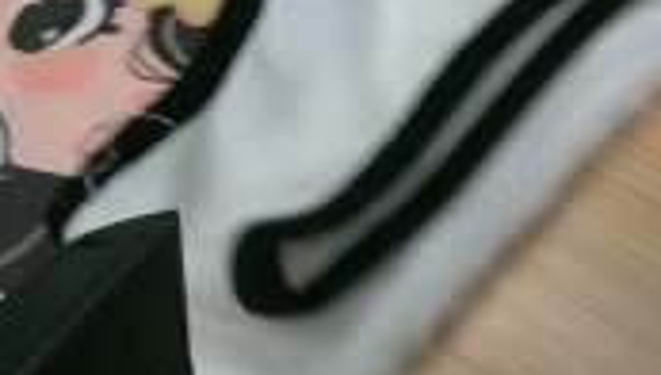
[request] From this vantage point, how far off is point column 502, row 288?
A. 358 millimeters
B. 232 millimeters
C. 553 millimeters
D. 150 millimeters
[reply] D
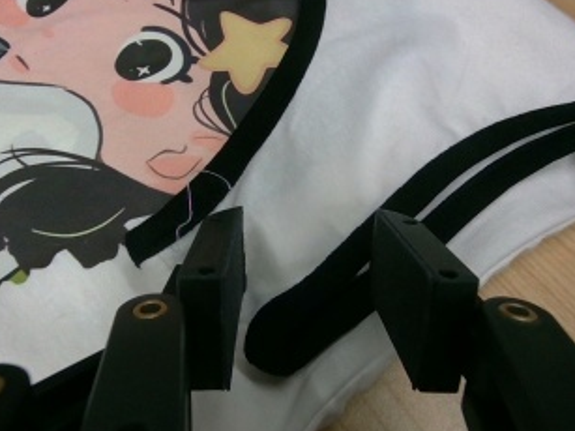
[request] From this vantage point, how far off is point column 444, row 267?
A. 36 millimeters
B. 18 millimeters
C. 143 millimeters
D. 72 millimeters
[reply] D
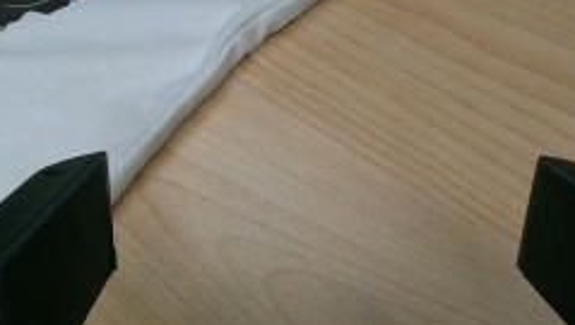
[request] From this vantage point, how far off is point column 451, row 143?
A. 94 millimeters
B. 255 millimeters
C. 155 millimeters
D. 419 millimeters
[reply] C
